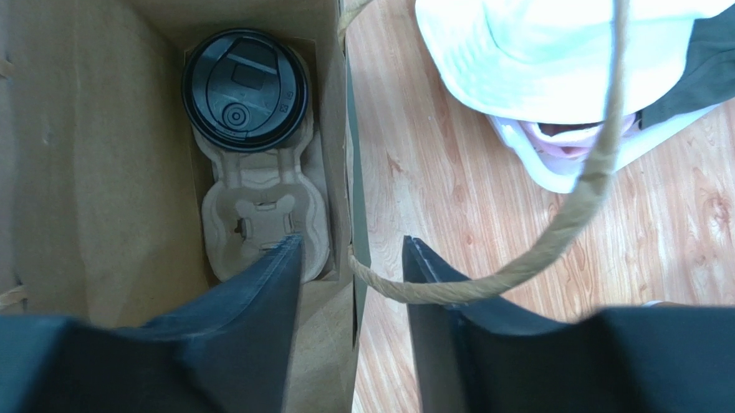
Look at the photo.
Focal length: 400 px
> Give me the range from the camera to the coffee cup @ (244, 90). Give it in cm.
30.5 cm
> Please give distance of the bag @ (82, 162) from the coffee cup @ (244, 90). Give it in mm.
128 mm
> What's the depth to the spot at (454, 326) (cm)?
7.8 cm
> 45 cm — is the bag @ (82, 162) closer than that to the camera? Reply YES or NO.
YES
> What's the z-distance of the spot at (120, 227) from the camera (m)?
0.248 m
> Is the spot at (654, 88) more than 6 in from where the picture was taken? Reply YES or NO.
YES
